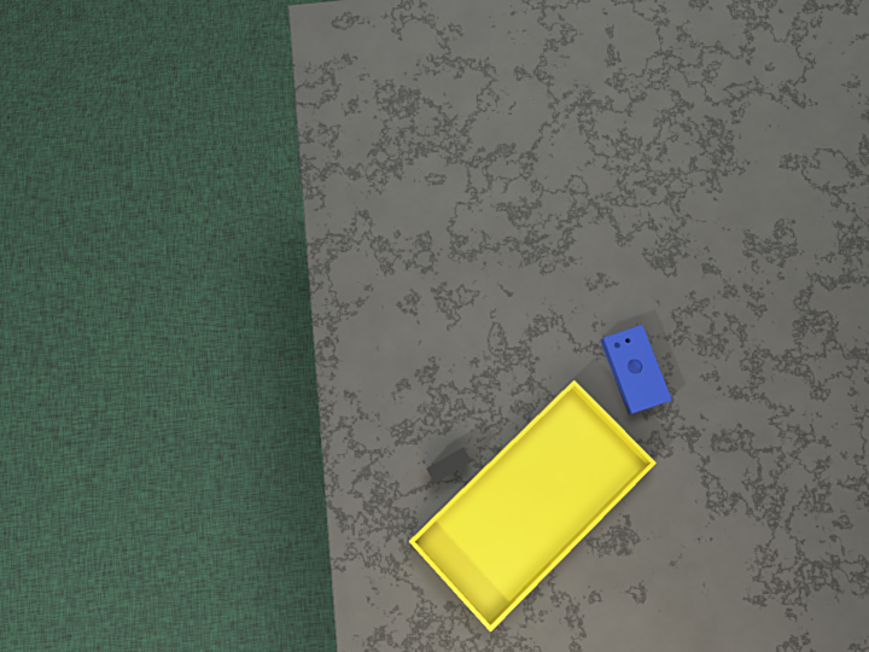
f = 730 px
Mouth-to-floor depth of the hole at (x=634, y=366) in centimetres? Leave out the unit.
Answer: 0.8
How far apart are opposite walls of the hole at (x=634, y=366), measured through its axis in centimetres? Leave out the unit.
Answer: 2.0
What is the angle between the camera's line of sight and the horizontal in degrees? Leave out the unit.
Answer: 79
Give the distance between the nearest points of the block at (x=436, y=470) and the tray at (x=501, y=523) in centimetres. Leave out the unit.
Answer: 1.7
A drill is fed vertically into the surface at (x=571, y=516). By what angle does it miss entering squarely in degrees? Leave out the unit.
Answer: 0
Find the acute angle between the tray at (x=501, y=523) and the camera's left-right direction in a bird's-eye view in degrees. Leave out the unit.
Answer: 43
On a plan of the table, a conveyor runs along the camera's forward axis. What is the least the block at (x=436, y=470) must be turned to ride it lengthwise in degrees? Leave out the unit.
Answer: 62
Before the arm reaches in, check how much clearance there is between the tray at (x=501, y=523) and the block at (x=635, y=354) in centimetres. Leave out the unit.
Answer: 2.6
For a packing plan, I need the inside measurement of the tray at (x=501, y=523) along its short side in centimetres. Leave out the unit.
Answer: 14.0
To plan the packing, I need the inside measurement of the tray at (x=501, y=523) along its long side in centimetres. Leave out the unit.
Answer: 29.2
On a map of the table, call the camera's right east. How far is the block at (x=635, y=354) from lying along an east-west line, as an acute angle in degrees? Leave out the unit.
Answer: 72
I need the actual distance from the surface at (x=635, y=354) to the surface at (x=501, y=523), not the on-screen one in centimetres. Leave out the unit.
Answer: 28.9
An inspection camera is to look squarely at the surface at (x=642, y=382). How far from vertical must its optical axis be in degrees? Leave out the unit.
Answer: 0
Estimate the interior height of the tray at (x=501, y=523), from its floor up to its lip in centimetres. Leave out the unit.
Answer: 2.5
